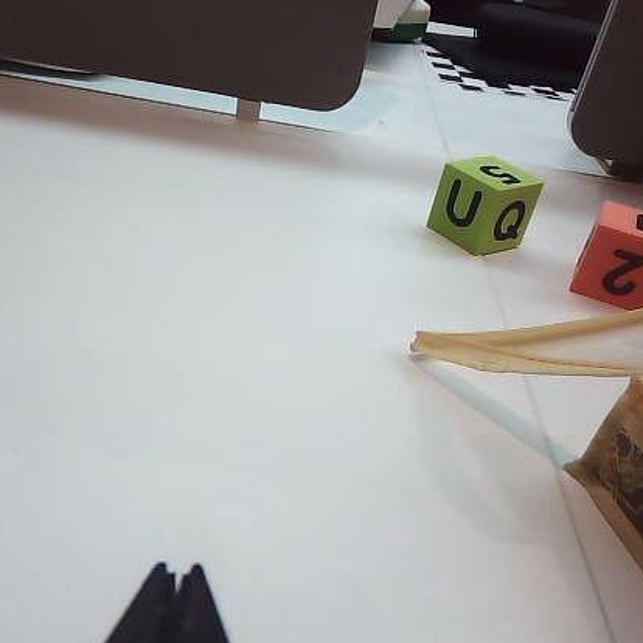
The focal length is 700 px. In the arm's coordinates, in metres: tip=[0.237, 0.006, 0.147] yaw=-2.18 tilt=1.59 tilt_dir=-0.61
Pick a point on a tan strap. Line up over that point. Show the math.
Tan strap: pixel (488, 350)
Spot straight below the gripper: below the picture
Offset right in the picture ~ 0.153 m
Offset up in the picture ~ 0.267 m
Picture right, in the arm's axes = (cos(yaw), sin(yaw)) = (cos(-2.18), sin(-2.18)) = (-0.572, -0.820)
Picture up, in the arm's axes = (-sin(yaw), cos(yaw)) = (0.820, -0.572)
Move = offset right * picture right + offset up * picture up = 0.153 * (-0.572, -0.820) + 0.267 * (0.820, -0.572) = (0.131, -0.278) m
Target = tip + move = (0.237, 0.006) + (0.131, -0.278) = (0.368, -0.272) m
Distance to move = sqrt(0.131**2 + (-0.278)**2) = 0.307 m
Already lined up (within 0.02 m)? 0.307 >= 0.02, so no
